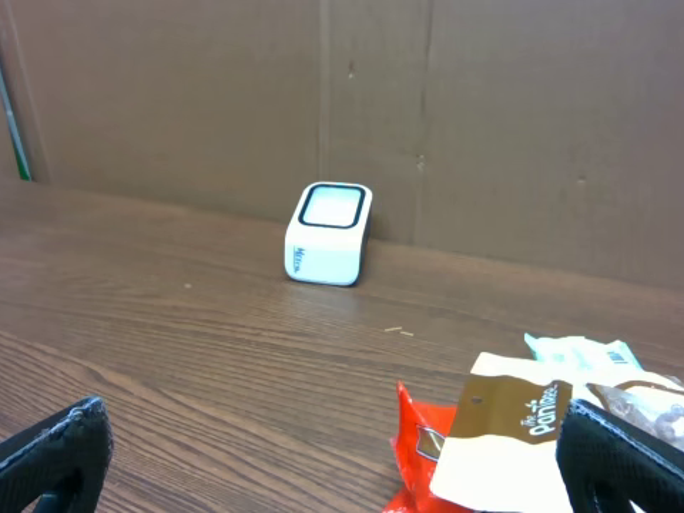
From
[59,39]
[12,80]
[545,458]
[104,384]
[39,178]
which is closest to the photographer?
[545,458]

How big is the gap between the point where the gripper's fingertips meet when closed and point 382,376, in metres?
0.310

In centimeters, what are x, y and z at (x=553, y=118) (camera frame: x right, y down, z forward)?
(24.0, -15.6, 52.7)

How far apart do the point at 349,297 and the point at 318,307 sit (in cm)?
4.1

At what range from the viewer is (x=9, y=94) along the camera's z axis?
0.901 meters

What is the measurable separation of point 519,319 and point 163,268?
16.63 inches

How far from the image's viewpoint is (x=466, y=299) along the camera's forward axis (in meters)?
0.516

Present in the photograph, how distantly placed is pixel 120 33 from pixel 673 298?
2.831ft

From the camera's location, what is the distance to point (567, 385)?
0.952 ft

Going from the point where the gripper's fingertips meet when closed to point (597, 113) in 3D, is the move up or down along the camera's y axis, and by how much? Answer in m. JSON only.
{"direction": "up", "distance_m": 0.191}

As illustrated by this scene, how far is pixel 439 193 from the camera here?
24.20 inches

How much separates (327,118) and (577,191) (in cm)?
33.2

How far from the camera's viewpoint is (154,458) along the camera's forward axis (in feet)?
1.031

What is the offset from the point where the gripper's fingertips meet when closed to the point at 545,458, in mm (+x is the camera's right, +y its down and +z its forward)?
(103, 66, 137)

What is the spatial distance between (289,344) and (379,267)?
0.194 m

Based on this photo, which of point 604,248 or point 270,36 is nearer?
point 604,248

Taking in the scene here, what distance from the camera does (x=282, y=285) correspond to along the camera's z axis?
0.542 metres

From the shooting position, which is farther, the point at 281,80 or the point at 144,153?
the point at 144,153

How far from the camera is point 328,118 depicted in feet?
2.095

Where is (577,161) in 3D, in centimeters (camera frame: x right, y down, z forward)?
(27.1, -10.9, 53.4)

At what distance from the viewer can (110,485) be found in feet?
0.964

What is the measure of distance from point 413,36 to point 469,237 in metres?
0.261

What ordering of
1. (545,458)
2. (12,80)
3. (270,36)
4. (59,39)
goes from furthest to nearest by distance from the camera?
1. (12,80)
2. (59,39)
3. (270,36)
4. (545,458)

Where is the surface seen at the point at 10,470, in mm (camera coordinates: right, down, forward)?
(-48, 31, 66)

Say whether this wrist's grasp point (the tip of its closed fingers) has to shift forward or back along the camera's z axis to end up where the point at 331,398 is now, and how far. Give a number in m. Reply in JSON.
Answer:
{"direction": "forward", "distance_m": 0.275}

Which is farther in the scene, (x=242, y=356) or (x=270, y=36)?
(x=270, y=36)

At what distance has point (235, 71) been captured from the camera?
670 millimetres
